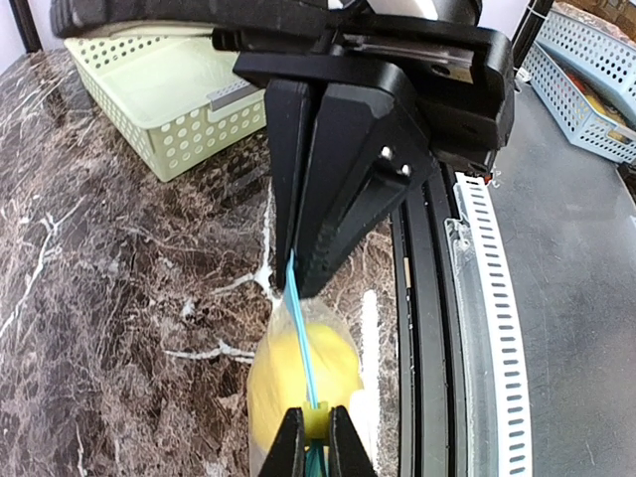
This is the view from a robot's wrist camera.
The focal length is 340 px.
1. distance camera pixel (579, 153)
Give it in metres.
~0.449 metres.
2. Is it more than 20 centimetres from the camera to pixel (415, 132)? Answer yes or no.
No.
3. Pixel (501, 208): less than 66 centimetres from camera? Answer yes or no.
Yes.
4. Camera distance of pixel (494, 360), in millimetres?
~253 millimetres.
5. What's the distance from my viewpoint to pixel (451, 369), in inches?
~9.9 inches.
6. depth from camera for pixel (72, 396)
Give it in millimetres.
~200 millimetres.
